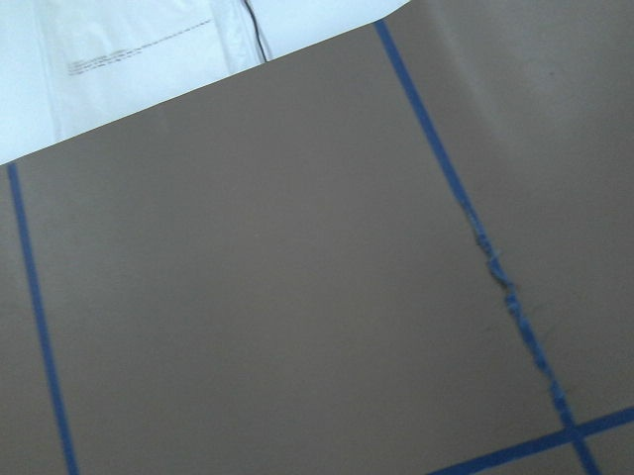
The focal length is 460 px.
Query: Depth estimate for the spot at pixel 543,332, please. Measure in m. Tell me briefly.
Result: About 0.348 m.
Query: How far apart are the spot at pixel 354,136 and the spot at pixel 590,190 in real space, point to point in m? Answer in a sentence.
Result: The distance is about 0.198 m.
Query: What's the distance between the spot at pixel 543,332 and the spot at pixel 572,370 in m? Tell me briefly.
Result: 0.033 m
Query: Estimate depth: the spot at pixel 354,136. Measure in m. Tell me briefly.
Result: Roughly 0.404 m from the viewpoint.
Query: Between the spot at pixel 572,370 and the spot at pixel 325,124, which is at greater depth? Answer in a sentence.
Result: That's the spot at pixel 325,124.
Query: Quick check: how far is the spot at pixel 505,416 from the spot at pixel 445,256 in m? Tell me briefly.
Result: 0.125 m or so.
